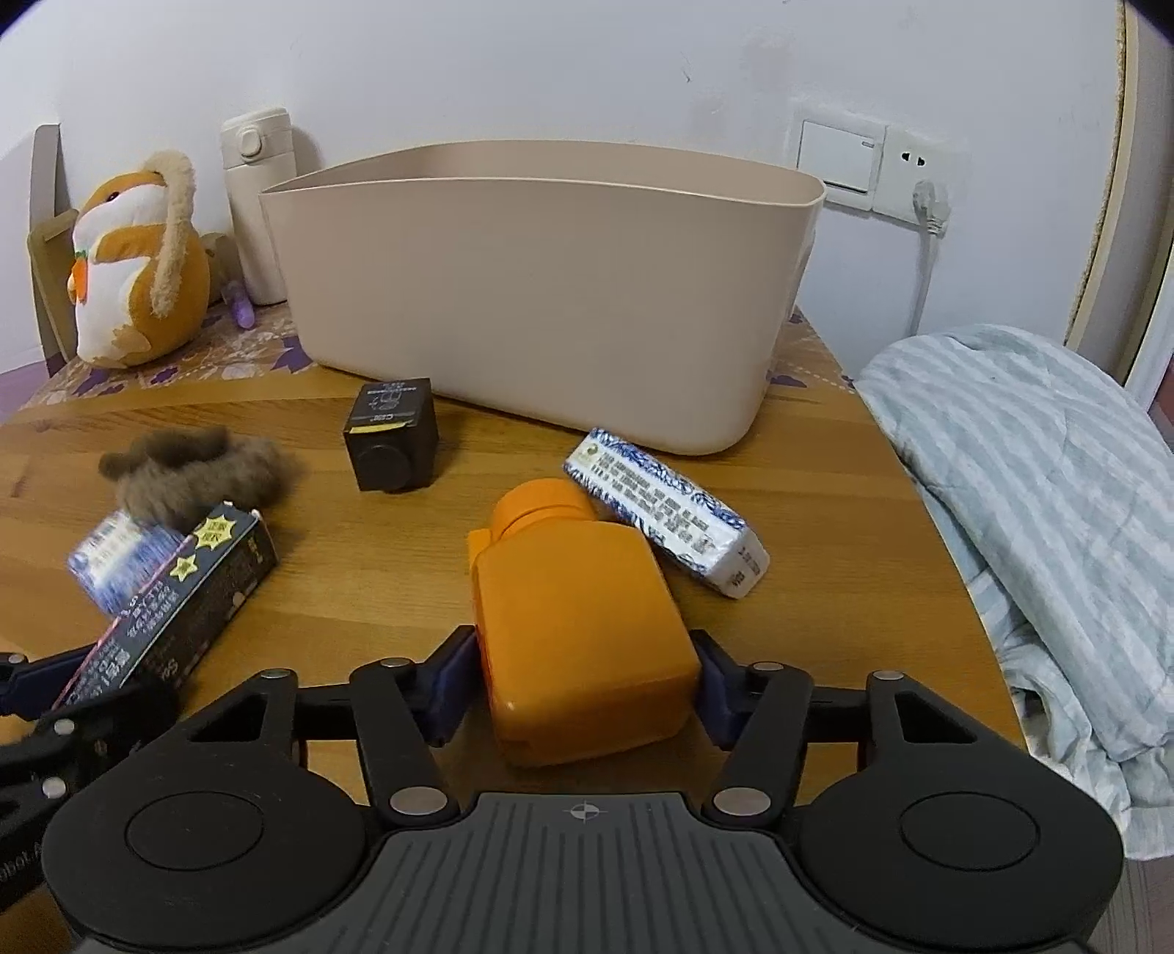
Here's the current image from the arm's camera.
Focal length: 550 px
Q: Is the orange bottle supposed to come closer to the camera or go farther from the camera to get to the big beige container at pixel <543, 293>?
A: farther
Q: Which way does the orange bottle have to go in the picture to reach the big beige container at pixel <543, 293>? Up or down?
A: up
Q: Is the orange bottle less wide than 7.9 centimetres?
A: yes
